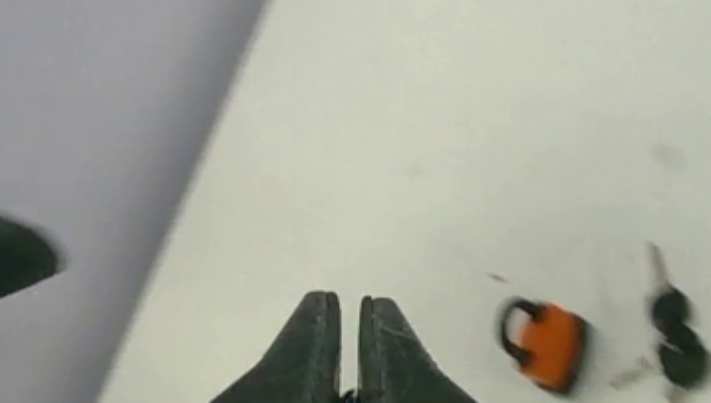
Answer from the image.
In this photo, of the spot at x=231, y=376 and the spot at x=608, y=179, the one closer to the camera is the spot at x=608, y=179.
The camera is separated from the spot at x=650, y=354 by 0.47 m.
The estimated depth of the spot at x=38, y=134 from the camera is 0.79 m.
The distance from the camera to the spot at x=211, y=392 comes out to 0.70 m.
